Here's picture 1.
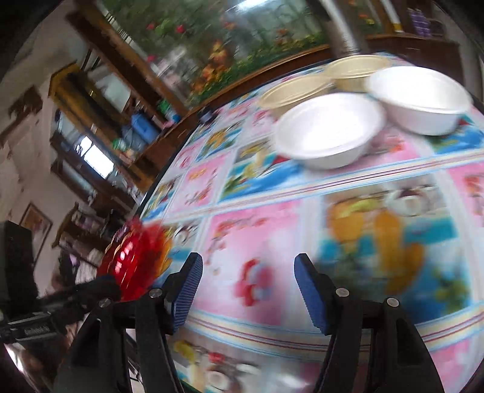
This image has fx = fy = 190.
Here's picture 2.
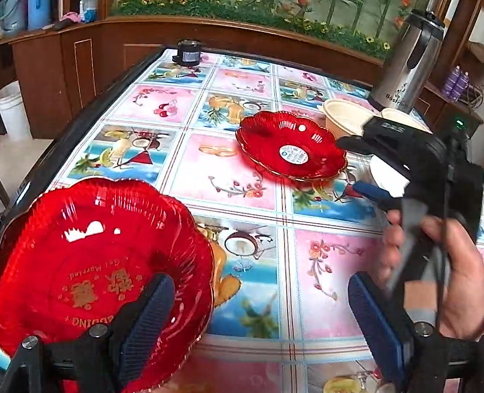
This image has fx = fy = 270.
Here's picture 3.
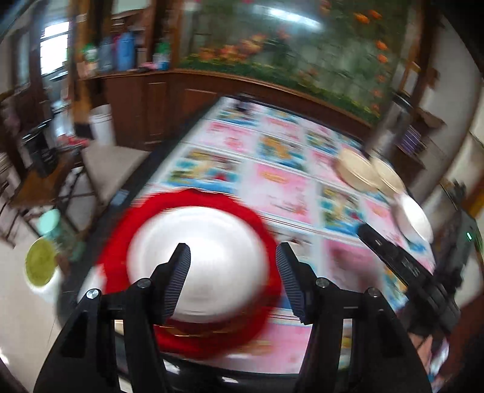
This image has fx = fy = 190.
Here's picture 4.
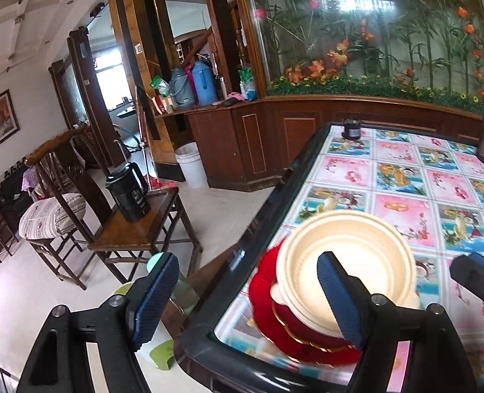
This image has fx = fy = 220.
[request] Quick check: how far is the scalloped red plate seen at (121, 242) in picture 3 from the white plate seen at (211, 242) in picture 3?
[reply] roughly 120 mm
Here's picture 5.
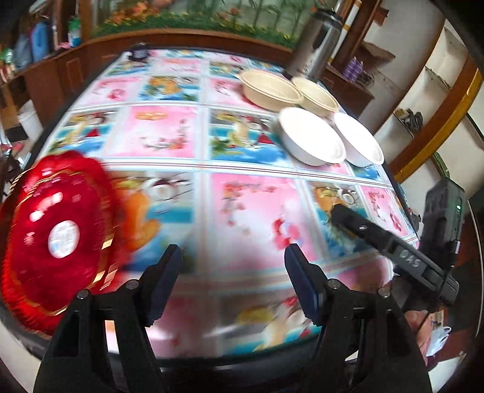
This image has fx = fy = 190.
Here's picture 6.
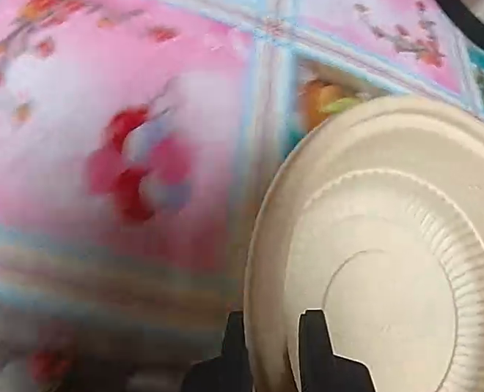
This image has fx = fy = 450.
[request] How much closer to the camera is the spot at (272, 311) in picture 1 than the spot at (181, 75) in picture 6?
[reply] 54 mm
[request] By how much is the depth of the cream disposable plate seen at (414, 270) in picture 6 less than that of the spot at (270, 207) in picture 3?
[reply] 130 mm
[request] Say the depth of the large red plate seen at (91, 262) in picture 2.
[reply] roughly 218 mm
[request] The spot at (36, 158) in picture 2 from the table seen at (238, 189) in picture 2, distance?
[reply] roughly 1615 mm
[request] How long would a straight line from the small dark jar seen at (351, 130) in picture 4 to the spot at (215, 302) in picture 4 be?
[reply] roughly 608 mm
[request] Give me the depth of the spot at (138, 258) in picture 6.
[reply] roughly 150 mm
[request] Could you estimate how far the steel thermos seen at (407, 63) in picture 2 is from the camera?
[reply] roughly 469 mm
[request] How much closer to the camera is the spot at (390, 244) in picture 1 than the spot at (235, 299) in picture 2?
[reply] 113 mm
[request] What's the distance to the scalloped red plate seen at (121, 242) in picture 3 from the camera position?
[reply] roughly 197 mm
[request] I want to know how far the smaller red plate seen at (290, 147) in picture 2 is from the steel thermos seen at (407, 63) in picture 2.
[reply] roughly 388 mm
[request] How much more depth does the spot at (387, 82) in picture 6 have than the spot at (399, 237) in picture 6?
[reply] roughly 63 mm
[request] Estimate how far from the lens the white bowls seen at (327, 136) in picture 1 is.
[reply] roughly 227 mm
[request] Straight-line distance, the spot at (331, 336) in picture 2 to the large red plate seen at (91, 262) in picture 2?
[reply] roughly 231 mm
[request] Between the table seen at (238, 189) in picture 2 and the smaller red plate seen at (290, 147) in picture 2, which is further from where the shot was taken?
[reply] the smaller red plate
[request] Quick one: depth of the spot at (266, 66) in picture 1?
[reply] roughly 1017 mm
